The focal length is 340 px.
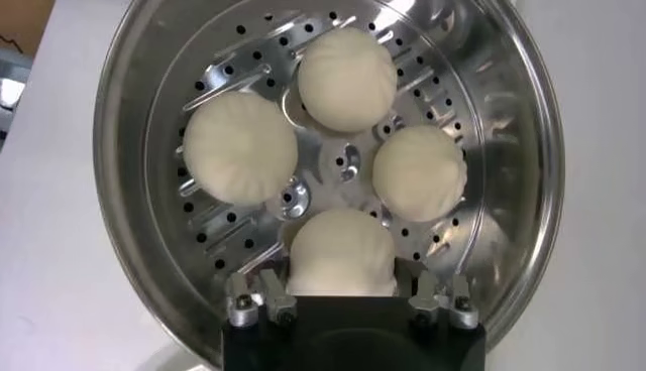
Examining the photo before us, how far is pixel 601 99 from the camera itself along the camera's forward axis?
1.448 feet

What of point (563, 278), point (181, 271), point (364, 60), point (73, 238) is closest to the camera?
point (181, 271)

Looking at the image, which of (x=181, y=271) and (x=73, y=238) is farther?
(x=73, y=238)

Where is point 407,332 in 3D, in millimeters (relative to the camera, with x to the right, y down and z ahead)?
(35, 61, 143)

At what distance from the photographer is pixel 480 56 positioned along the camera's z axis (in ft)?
0.90

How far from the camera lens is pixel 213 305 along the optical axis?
0.21 metres

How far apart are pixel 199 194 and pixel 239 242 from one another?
4.4cm

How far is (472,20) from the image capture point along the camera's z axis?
258 millimetres

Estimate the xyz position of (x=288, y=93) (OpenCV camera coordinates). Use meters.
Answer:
(-0.030, -0.074, 0.258)

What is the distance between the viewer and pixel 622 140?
0.45 metres

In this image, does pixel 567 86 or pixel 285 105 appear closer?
pixel 285 105

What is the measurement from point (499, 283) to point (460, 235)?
0.185 ft

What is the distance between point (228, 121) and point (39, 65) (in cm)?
31.0

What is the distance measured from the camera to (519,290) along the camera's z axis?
8.96 inches

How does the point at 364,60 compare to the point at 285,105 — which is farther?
the point at 285,105

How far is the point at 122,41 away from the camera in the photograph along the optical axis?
0.16m

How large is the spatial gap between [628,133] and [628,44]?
0.407ft

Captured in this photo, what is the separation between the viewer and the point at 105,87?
0.523 feet

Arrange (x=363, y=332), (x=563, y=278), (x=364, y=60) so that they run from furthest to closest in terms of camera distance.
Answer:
(x=563, y=278) > (x=364, y=60) > (x=363, y=332)

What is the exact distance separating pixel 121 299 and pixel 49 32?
0.30 meters

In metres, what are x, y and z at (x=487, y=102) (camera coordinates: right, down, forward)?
(0.139, -0.075, 0.288)

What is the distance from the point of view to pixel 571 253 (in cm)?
41.2

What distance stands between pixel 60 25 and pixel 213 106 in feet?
1.00
